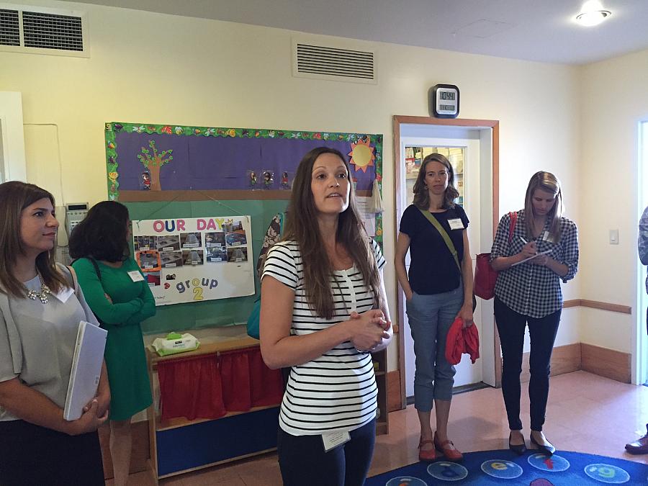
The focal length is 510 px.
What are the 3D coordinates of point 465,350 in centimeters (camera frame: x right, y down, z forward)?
(76, 57, 272)

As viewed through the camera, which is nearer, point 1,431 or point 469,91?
point 1,431

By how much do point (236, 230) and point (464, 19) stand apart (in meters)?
1.89

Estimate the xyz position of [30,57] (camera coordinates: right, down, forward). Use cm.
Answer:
(-149, -94, 257)

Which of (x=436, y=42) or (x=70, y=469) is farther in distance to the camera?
(x=436, y=42)

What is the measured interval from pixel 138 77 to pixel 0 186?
1529 mm

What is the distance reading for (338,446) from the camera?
1.32 metres

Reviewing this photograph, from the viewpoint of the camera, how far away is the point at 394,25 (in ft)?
10.3

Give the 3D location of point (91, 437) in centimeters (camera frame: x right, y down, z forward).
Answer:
(-72, 60, 157)

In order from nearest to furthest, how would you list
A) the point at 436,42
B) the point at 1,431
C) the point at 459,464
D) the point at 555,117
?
1. the point at 1,431
2. the point at 459,464
3. the point at 436,42
4. the point at 555,117

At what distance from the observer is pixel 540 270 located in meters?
2.72

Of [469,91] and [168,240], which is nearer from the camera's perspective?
[168,240]

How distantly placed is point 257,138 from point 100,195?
0.96m

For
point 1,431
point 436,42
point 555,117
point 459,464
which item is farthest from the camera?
point 555,117

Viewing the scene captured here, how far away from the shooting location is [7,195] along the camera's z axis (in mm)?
1459

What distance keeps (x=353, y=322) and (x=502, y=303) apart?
1812mm

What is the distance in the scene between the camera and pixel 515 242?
2797 millimetres

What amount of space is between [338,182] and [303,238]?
0.59ft

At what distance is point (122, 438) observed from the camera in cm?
246

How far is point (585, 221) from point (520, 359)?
81.4 inches

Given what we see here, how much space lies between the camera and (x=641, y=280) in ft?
13.0

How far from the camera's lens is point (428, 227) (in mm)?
2770

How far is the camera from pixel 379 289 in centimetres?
145
